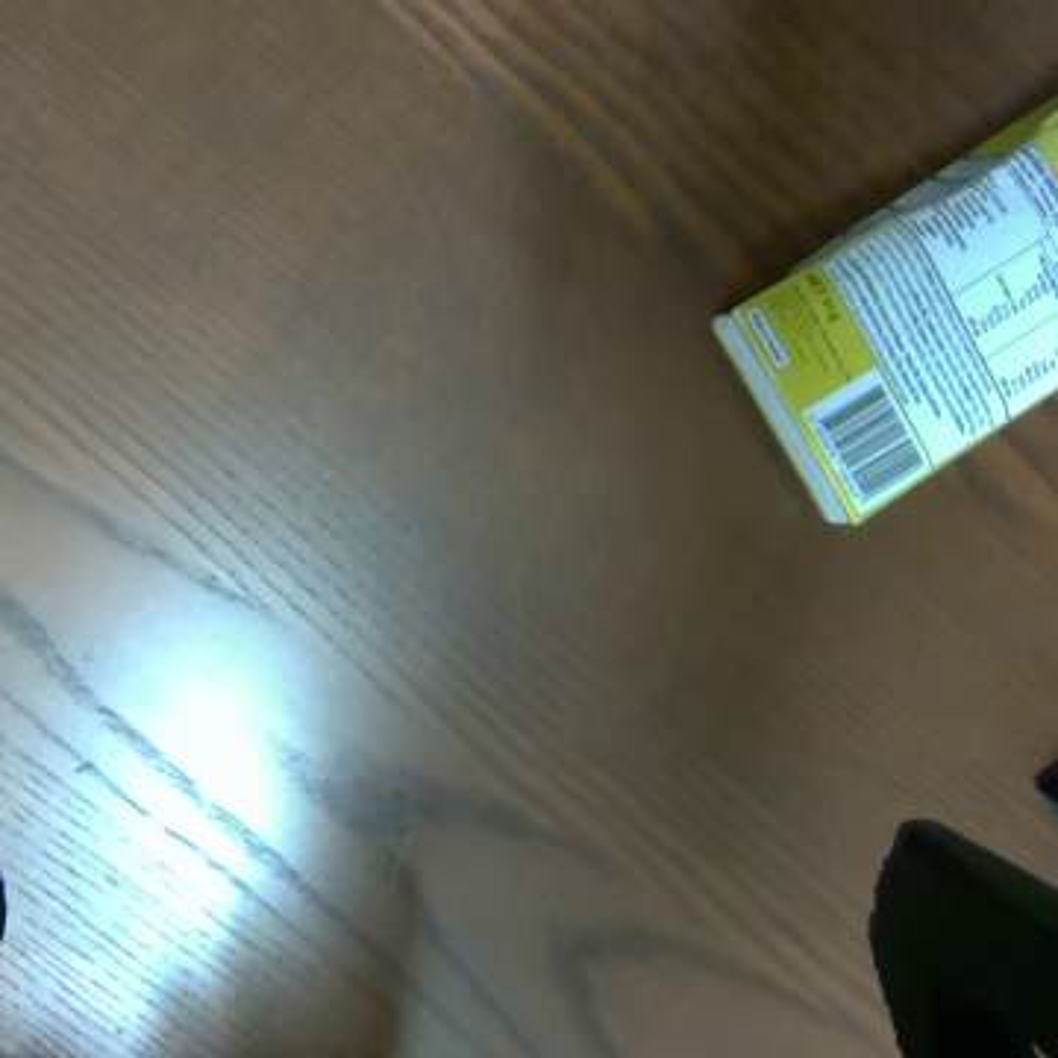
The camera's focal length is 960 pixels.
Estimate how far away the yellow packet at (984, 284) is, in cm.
29.9
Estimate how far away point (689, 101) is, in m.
0.312
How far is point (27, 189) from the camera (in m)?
0.314
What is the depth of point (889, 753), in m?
0.341
